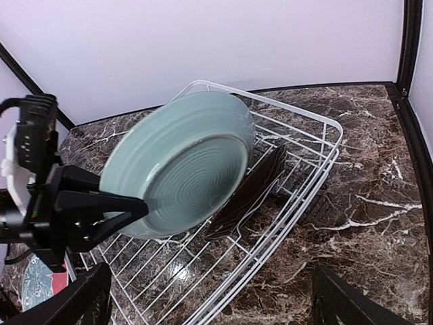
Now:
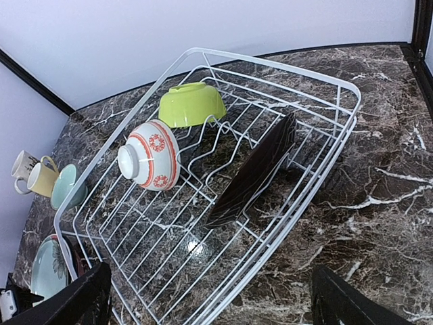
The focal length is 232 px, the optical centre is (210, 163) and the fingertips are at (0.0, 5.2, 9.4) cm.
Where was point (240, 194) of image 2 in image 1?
[235, 211]
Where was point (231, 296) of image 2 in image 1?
[221, 305]
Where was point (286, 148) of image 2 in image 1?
[276, 174]
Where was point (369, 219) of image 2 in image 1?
[348, 239]
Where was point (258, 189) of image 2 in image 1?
[251, 209]
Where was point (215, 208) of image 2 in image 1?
[212, 223]
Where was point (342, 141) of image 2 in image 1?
[325, 170]
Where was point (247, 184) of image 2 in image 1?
[241, 203]
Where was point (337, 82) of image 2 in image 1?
[323, 119]
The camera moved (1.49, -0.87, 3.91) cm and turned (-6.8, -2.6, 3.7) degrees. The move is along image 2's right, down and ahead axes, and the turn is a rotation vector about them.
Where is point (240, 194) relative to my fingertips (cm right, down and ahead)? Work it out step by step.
In image 1: (235, 211)
Lens distortion: small
Corrected for the turn = (235, 211) rotated by (6.8, 2.6, -3.7) degrees = (247, 181)
Shift in y = 181 - 194 = -13 px
Pixels from centre = 181 - 163 = 18 px
Depth = (focal length * move down - pixels from centre * move ahead) / shift = (232 * (-0.87) - 18 * 3.91) / (-13) = (-201.84 - 70.38) / (-13) = -272.22 / (-13) = 20.9 cm
Right of the camera = (x - centre x) * depth / focal length = (240 - 210) * 20.9 / 232 = 2.7 cm
Down from the camera = (y - centre y) * depth / focal length = (194 - 163) * 20.9 / 232 = 2.8 cm
Offset = (right, down, depth) - fingertips = (2.7, 2.8, 20.9) - (0.0, 5.2, 9.4) = (2.7, -2.4, 11.5) cm
Is that point where the fingertips would close? no
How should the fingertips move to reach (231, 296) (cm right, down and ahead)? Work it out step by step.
In image 1: (221, 305)
Lens distortion: too large to triangulate
Depth: about 20.0 cm
Right of the camera: about 2.1 cm
Down from the camera: about 12.9 cm
Offset = (right, down, depth) - fingertips = (2.1, 12.9, 20.0) - (0.0, 5.2, 9.4) = (2.1, 7.7, 10.6) cm
Is that point where the fingertips would close? no
